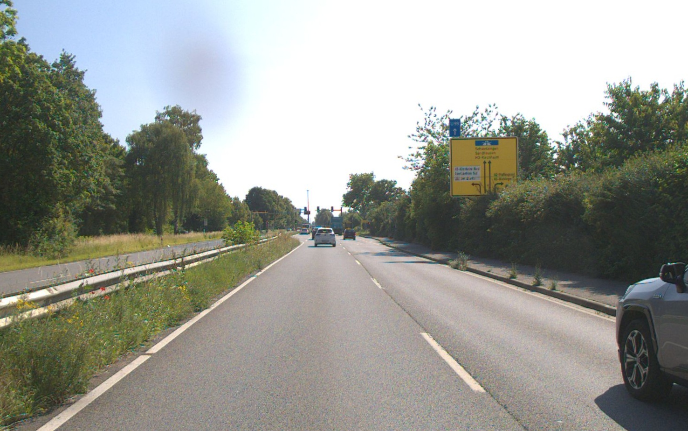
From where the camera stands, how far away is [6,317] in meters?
7.59

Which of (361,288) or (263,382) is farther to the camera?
(361,288)

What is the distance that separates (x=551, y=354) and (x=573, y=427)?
11.6 ft

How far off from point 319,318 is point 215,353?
12.1 feet

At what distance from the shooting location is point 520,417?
245 inches

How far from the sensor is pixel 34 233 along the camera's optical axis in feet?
143

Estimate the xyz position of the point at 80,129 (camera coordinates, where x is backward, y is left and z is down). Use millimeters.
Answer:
(-46614, 16331, -5099)

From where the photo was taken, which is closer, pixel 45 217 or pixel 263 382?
pixel 263 382

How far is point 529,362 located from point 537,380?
3.13 ft

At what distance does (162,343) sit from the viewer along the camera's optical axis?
9797mm

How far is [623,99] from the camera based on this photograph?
93.2ft

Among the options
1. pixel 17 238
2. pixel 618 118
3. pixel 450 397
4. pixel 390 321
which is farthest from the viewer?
pixel 17 238

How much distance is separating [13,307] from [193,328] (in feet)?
13.1

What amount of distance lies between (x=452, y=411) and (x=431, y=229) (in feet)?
148

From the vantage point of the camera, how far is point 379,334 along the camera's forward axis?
10.9 metres

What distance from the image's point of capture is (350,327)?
38.3 feet

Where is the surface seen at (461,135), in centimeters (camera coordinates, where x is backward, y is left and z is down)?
(-4993, -775, -503)

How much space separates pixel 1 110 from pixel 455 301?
3434 cm

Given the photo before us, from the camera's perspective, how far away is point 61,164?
142ft

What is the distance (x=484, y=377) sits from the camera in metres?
7.87

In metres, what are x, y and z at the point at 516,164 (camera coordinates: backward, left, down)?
(-40.02, -9.12, -2.59)

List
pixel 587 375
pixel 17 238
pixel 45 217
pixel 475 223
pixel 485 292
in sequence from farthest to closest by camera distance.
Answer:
pixel 45 217 > pixel 17 238 > pixel 475 223 > pixel 485 292 > pixel 587 375

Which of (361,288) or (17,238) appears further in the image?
(17,238)
